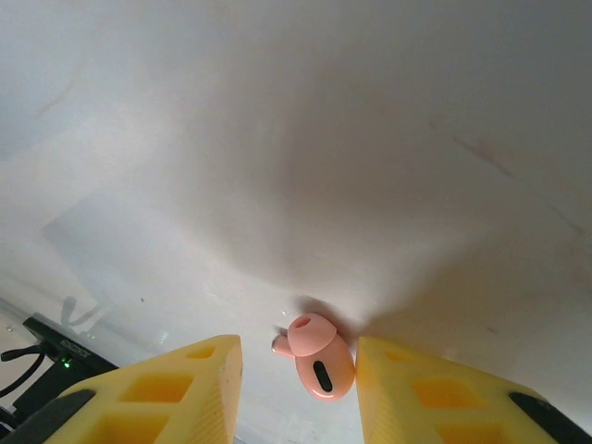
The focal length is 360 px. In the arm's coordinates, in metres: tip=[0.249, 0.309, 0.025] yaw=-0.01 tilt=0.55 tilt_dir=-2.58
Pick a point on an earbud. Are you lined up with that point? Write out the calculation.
Earbud: at (321, 355)
Going straight down, the gripper lands at: (299, 352)
Offset right in the image ≈ 0.005 m
Offset up in the image ≈ 0.001 m
Image right, in the arm's axes = (cos(yaw), sin(yaw)) = (cos(-0.01), sin(-0.01)) = (1.000, -0.010)
Image up, in the arm's axes = (-sin(yaw), cos(yaw)) = (0.010, 1.000)
Move = offset right * image right + offset up * image up = 0.005 * (1.000, -0.010) + 0.001 * (0.010, 1.000) = (0.005, 0.001) m
New position = tip + move = (0.249, 0.309) + (0.005, 0.001) = (0.254, 0.310) m
Length of the move = sqrt(0.005^2 + 0.001^2) = 0.005 m
Lined up (within 0.02 m)? 0.005 < 0.02, so yes
